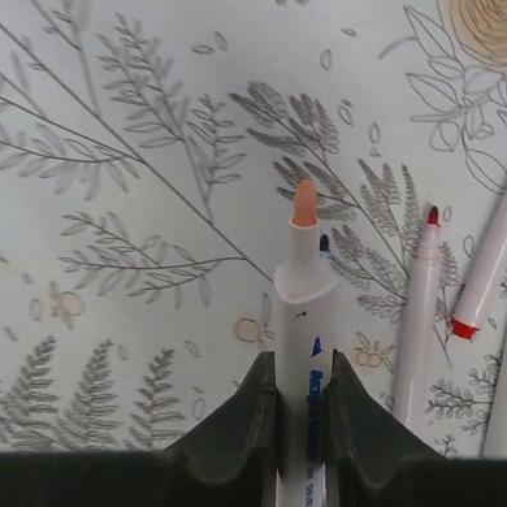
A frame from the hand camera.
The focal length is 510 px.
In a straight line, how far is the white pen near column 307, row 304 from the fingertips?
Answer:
around 2.2 inches
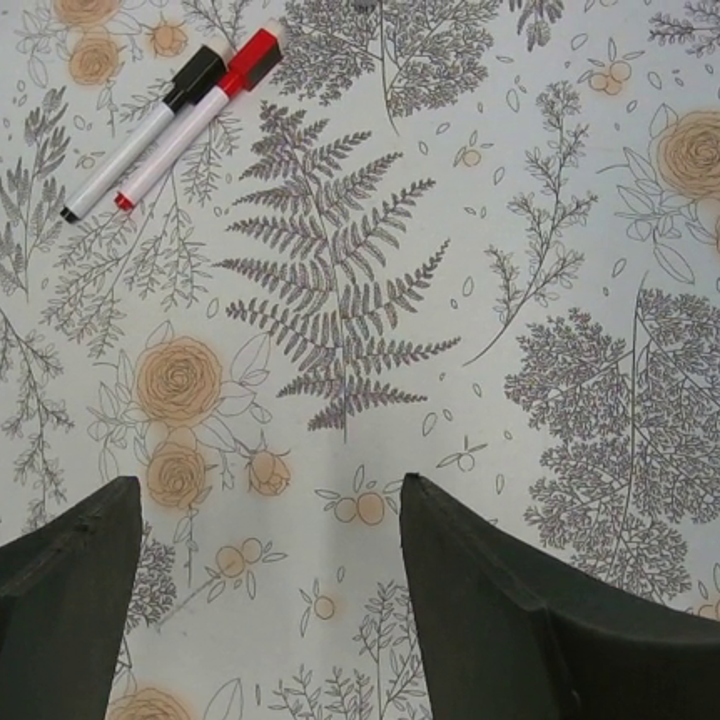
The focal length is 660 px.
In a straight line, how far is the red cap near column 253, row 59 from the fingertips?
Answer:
around 9.0 inches
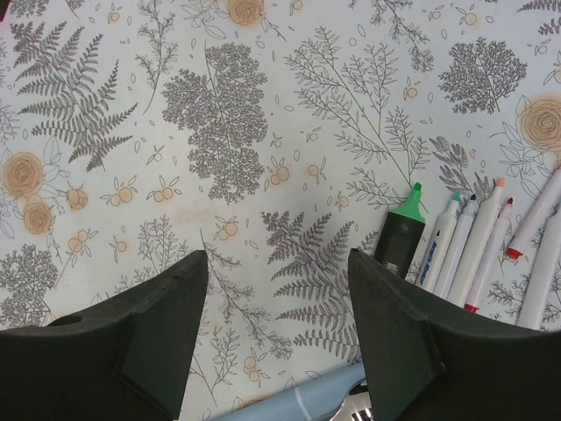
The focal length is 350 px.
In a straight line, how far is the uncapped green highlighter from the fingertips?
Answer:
around 5.1 inches
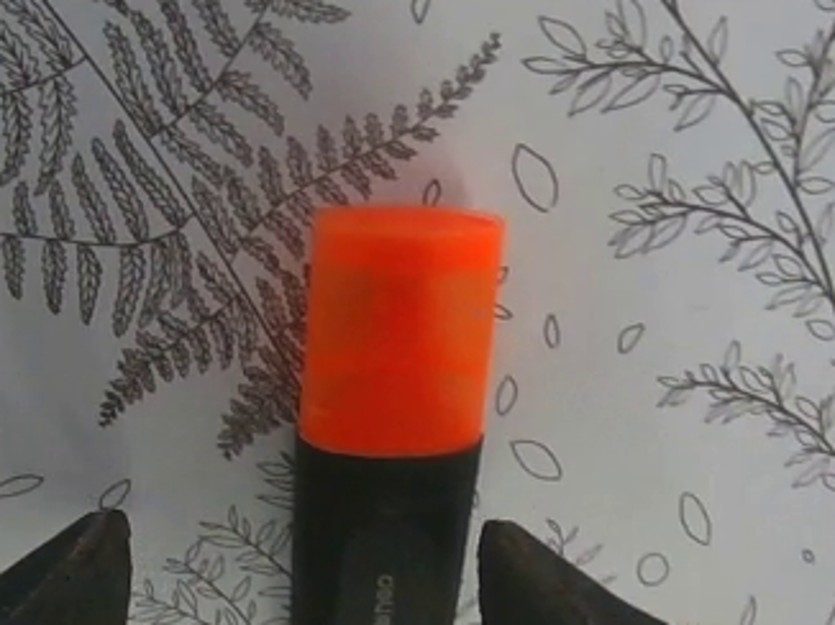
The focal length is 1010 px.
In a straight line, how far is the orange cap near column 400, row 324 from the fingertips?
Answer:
around 1.5 inches
